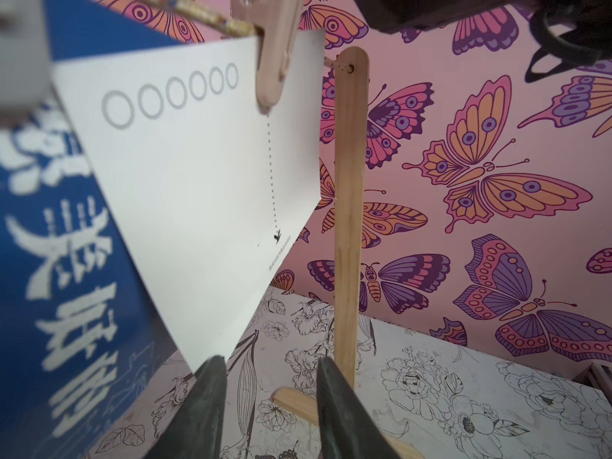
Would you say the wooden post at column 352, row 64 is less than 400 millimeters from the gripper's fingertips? yes
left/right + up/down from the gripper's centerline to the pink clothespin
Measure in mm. right: 1 millimeter; up: 106 millimeters
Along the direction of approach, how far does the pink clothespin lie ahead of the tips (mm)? 42 millimeters
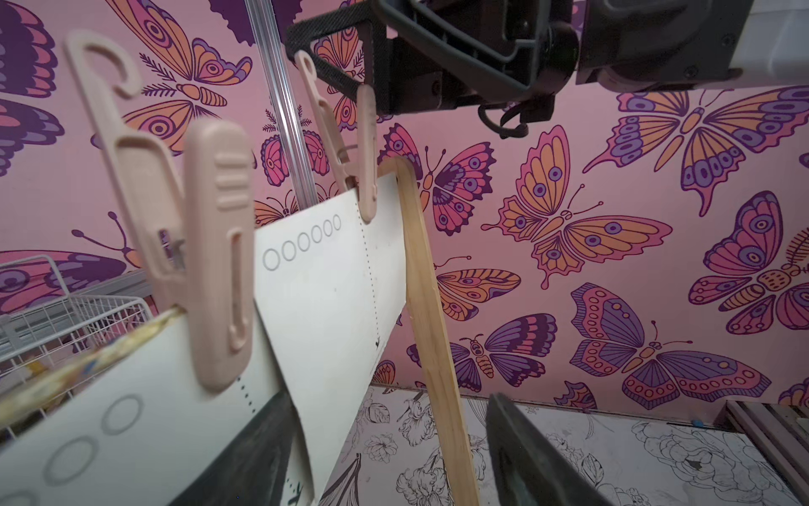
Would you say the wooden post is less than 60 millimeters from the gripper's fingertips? no
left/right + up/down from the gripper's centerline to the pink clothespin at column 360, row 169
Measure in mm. left: 16 millimeters; up: 56 millimeters
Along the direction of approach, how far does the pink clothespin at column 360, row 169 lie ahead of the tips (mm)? 84 millimeters
